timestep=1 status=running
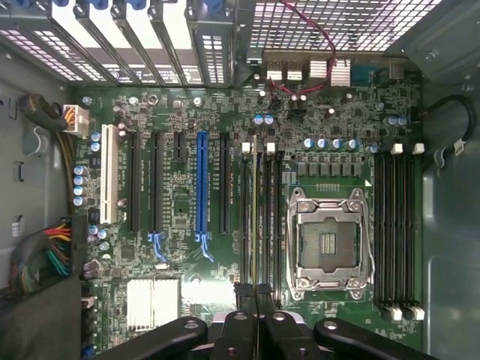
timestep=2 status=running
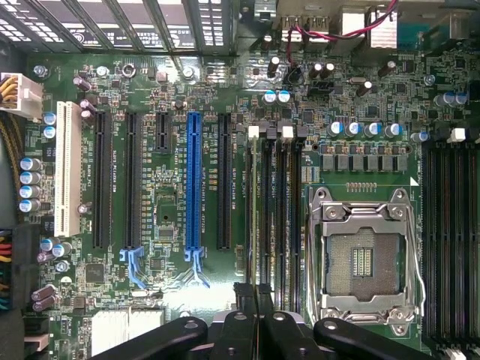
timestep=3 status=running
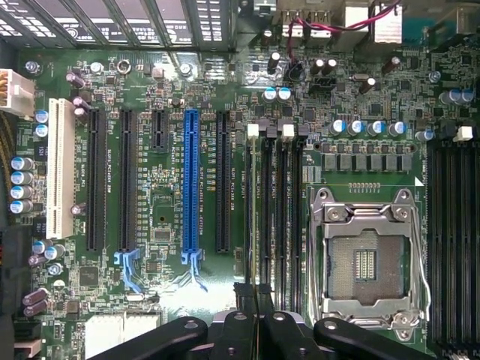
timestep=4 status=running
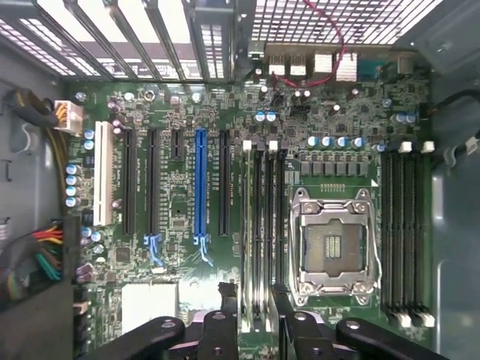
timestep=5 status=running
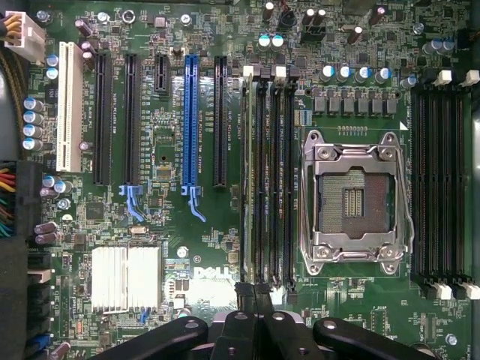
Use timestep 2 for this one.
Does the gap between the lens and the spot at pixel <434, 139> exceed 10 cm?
yes
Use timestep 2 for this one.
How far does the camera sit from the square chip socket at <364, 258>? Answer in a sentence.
In camera coordinates, the square chip socket at <364, 258> has a depth of 20.4 cm.
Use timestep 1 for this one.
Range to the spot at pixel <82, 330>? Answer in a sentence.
The spot at pixel <82, 330> appears at a camera distance of 25.3 cm.
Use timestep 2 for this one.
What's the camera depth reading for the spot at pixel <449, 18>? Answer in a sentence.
The spot at pixel <449, 18> is at a depth of 18.7 cm.
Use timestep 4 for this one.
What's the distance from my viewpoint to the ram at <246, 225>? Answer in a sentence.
The image puts the ram at <246, 225> at a depth of 25.9 cm.
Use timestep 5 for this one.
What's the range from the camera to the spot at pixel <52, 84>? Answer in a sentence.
The z-distance from the camera to the spot at pixel <52, 84> is 20.3 cm.
